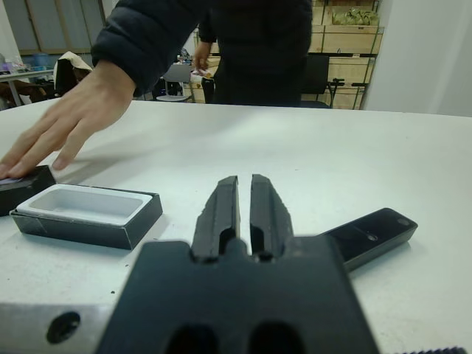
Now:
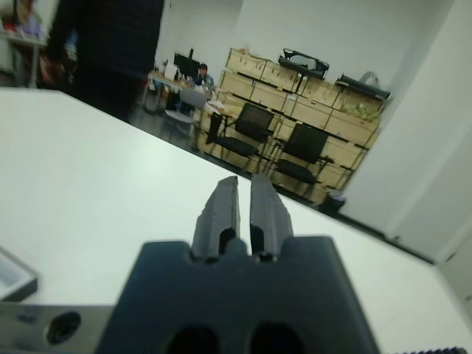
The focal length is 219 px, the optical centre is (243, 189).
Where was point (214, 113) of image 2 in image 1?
[204, 80]
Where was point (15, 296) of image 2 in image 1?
[140, 219]
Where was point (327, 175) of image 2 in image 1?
[341, 99]
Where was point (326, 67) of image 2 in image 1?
out of view
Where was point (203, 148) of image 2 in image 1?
hidden
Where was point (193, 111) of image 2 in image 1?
[182, 89]
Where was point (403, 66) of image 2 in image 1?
out of view
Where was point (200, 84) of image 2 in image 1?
[177, 60]
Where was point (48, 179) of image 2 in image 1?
[100, 148]
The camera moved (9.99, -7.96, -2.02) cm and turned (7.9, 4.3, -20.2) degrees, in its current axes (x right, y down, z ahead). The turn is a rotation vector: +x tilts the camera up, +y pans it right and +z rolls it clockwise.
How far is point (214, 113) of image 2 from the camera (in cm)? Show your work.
Same point in image 1: (204, 80)
Lens distortion: small
With the camera's turn undone = (204, 80) rotated by (-7.9, -4.3, 20.2) degrees = (223, 105)
Disparity in x = 223 - 214 = 9 px, too small to triangulate
Estimated depth ~ 241.1 cm
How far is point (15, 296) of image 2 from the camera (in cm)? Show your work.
Same point in image 1: (140, 219)
Lens distortion: too large to triangulate
Estimated depth ~ 18.4 cm
